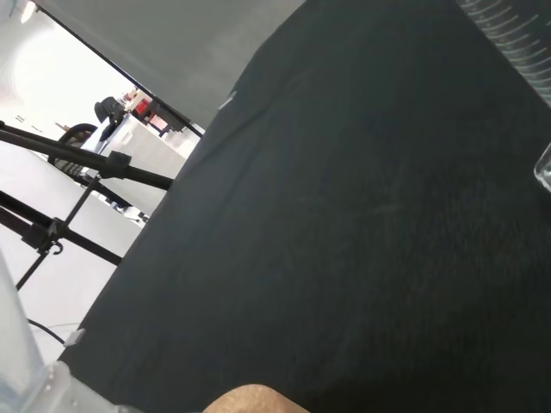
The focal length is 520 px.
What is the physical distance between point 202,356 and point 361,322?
12.8 cm

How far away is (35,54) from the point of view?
5.82m

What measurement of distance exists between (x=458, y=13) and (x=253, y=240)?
7.74 inches

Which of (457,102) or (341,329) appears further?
(457,102)

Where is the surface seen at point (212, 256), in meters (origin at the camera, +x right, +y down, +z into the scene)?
(-0.051, 0.038, 0.407)

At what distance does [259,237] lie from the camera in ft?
1.16

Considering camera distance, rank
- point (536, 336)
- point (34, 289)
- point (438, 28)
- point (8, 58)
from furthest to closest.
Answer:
1. point (8, 58)
2. point (34, 289)
3. point (438, 28)
4. point (536, 336)

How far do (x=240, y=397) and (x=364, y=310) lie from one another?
0.204 ft

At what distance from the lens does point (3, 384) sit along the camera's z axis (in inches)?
5.14

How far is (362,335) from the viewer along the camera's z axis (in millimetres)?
204

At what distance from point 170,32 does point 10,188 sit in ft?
2.88

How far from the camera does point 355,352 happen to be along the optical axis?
20.1cm

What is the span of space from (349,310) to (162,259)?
0.33 meters

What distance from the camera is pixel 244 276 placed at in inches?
13.09

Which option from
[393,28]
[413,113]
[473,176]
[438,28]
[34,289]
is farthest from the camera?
[34,289]

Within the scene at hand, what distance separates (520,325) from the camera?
153 millimetres

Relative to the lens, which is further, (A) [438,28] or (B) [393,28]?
(B) [393,28]

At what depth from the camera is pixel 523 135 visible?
0.21 meters

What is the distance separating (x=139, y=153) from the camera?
8.792 feet

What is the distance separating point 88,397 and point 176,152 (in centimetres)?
272.2

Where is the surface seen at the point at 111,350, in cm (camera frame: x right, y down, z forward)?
(-14.2, 12.3, 45.4)

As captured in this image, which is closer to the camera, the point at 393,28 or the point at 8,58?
the point at 393,28

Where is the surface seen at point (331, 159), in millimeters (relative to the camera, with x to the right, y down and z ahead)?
(35, -31, 342)
